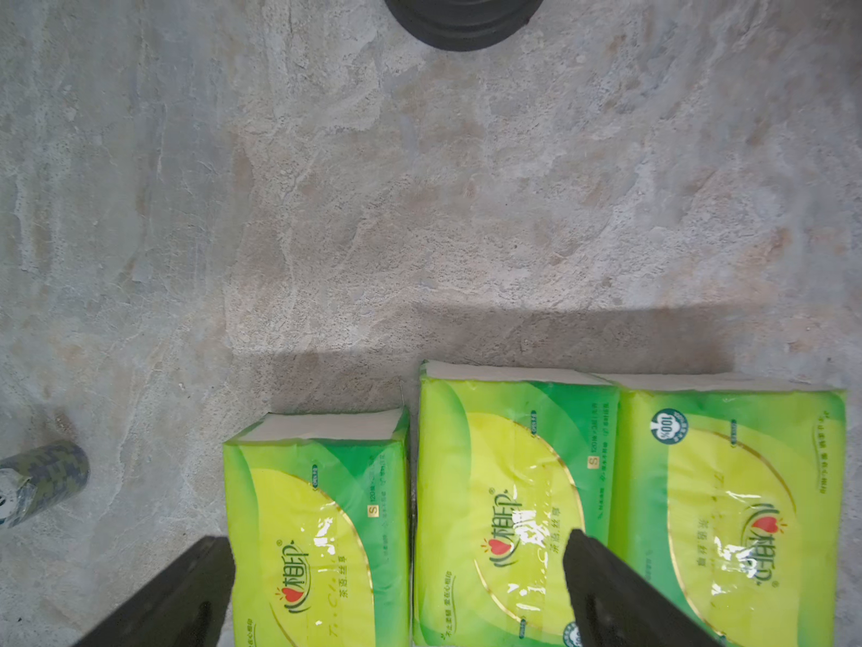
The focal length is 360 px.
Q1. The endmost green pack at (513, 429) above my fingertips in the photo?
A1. yes

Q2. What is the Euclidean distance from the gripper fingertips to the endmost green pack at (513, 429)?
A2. 9.7 cm

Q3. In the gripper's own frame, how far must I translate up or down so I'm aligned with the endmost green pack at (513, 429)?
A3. down 2.6 cm

